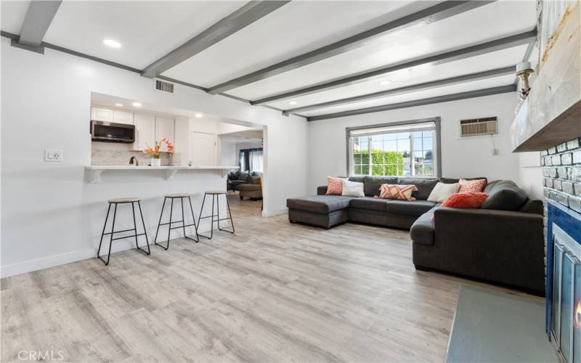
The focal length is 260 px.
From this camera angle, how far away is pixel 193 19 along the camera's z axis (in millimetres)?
2324

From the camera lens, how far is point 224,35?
2420mm

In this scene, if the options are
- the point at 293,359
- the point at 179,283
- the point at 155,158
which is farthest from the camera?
the point at 155,158

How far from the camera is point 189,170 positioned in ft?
13.6

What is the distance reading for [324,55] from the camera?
114 inches

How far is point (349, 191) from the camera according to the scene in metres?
5.29

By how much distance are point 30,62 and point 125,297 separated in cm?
262

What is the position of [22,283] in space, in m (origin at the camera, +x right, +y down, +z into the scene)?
(-2.45, 0.93, 2.34)

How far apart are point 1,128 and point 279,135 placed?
14.0 feet

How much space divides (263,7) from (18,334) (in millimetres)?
2801

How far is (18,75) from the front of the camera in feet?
8.48

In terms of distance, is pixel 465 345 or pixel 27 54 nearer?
pixel 465 345

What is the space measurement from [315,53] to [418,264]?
255 centimetres

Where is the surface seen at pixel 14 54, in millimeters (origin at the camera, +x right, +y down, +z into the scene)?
(-2751, -1265, 2559)

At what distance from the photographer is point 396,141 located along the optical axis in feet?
18.3

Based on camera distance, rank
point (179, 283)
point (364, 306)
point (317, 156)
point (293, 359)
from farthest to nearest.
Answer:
point (317, 156) > point (179, 283) > point (364, 306) > point (293, 359)

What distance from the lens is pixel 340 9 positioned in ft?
7.30

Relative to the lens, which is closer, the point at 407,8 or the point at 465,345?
the point at 465,345

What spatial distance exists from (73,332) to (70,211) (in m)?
1.82

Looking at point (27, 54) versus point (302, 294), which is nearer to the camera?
point (302, 294)

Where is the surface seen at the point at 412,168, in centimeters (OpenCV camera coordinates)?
(257, -28, 538)

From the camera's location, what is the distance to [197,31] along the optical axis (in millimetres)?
2527

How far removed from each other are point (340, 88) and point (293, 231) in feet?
8.21
